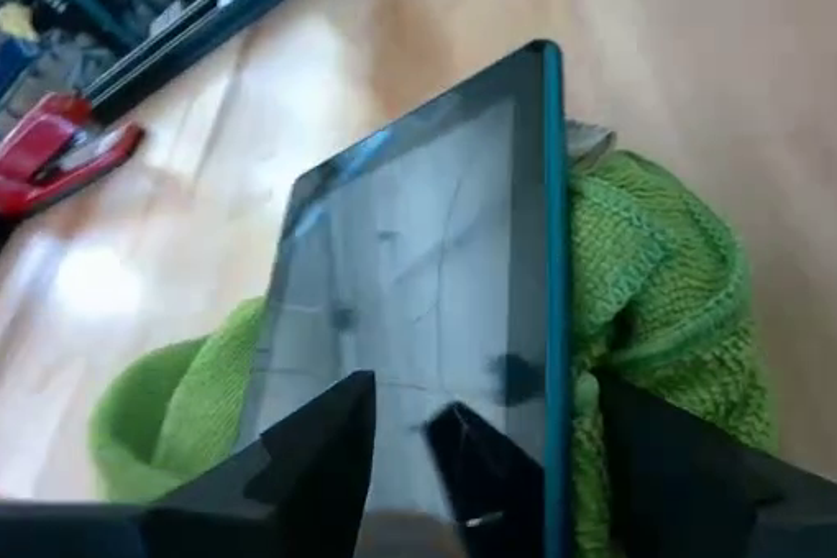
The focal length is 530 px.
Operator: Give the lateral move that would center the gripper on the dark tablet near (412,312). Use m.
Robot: 0.015 m left
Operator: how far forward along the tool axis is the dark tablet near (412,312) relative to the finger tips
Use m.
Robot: 0.020 m
